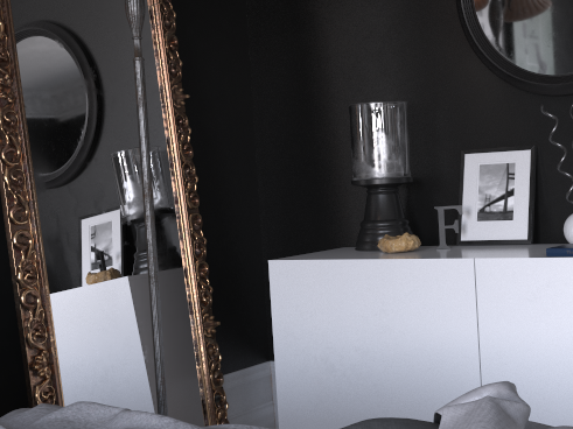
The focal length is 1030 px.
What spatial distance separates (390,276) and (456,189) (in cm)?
72

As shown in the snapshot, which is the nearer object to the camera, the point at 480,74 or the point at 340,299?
the point at 340,299

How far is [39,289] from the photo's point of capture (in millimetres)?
3787

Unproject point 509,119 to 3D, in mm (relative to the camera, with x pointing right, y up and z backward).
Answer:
(930, 398, -4252)

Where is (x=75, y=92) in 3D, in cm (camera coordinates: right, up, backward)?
(-79, 46, -404)

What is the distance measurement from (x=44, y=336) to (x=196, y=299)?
0.79 meters

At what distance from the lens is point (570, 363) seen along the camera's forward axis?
3.48 m

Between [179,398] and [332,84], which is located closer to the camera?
[179,398]

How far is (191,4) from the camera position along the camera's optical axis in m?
4.70

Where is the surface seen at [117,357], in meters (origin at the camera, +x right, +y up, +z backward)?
(-0.64, -0.55, -4.05)

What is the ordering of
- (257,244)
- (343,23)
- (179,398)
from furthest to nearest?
1. (257,244)
2. (343,23)
3. (179,398)

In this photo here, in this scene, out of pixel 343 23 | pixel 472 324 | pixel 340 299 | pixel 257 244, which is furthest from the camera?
pixel 257 244

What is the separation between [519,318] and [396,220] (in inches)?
36.0

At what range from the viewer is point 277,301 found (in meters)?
4.20

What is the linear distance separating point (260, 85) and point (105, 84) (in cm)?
103

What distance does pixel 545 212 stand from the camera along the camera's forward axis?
4.18m

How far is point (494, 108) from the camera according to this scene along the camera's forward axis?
14.1 ft

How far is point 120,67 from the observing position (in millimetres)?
4249

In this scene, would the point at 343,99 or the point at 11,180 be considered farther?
the point at 343,99

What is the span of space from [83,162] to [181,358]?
907mm

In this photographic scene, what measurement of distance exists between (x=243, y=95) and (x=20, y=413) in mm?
2655

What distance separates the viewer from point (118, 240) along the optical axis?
4124 millimetres

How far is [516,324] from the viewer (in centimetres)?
359
